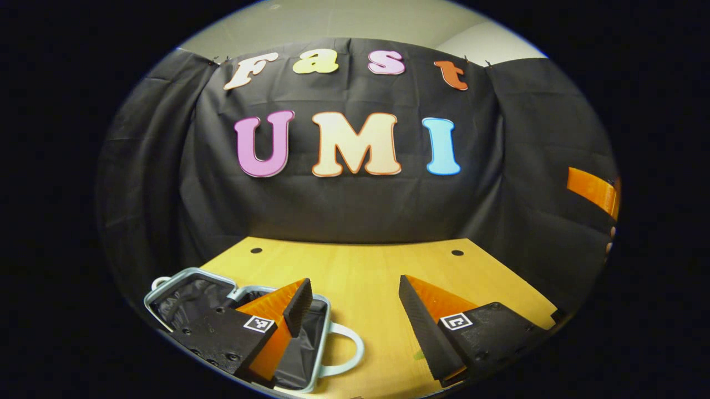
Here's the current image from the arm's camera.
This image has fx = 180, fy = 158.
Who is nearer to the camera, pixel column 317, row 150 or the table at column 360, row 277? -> The table at column 360, row 277
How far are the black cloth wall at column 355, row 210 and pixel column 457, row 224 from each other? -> 0.475 m
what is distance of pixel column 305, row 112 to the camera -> 0.589 m
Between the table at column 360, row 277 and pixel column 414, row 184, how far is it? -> 0.439 m
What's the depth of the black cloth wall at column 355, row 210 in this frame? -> 0.699 m
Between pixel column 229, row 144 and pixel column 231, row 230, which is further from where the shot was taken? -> Pixel column 231, row 230
